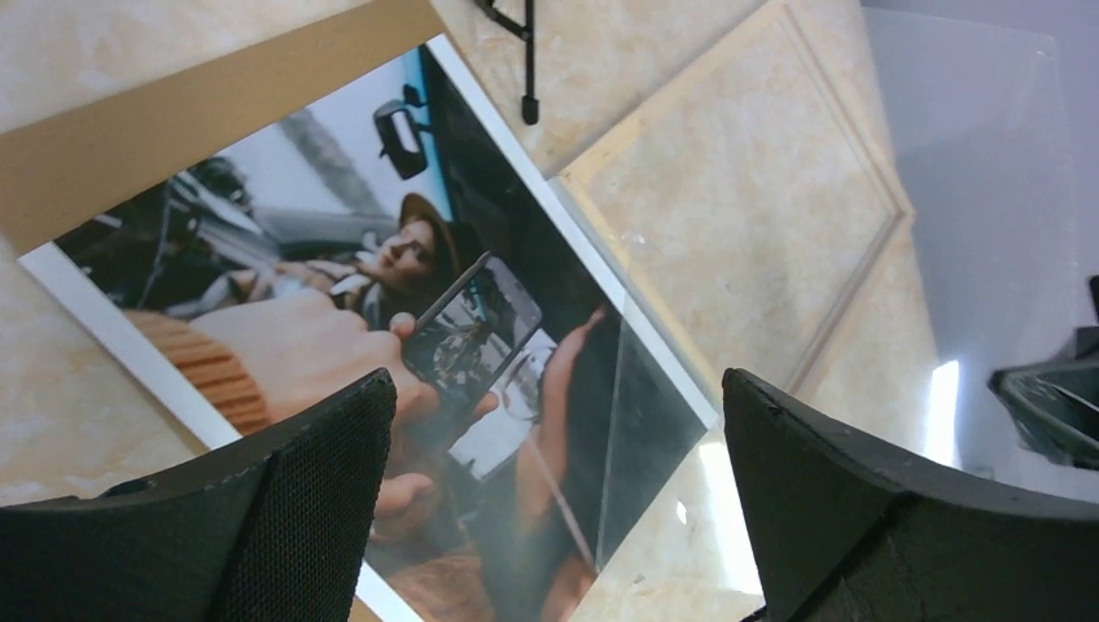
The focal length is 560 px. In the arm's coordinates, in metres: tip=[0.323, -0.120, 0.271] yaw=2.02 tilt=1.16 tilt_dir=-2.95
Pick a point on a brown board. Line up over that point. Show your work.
Brown board: pixel (220, 110)
Where the gripper would land: (365, 412)
Error right in the image ≈ -0.103 m
Error up in the image ≈ 0.181 m
Image right, in the arm's axes = (cos(yaw), sin(yaw)) = (cos(2.02), sin(2.02)) = (-0.434, 0.901)
Image up, in the arm's axes = (-sin(yaw), cos(yaw)) = (-0.901, -0.434)
Move = error right × image right + error up × image up = -0.103 × (-0.434, 0.901) + 0.181 × (-0.901, -0.434) = (-0.118, -0.171) m
Target = tip + move = (0.323, -0.120) + (-0.118, -0.171) = (0.205, -0.291) m
Length of the move = √((-0.118)² + (-0.171)²) = 0.208 m
Lined up before the move (within 0.02 m)? 0.208 ≥ 0.02, so no
